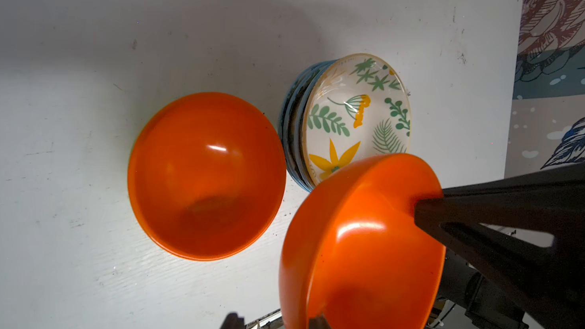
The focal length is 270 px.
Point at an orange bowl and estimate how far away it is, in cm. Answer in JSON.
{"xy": [208, 165], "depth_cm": 23.1}
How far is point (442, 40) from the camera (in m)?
0.398
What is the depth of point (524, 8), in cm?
53.7
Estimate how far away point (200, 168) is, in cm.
22.9
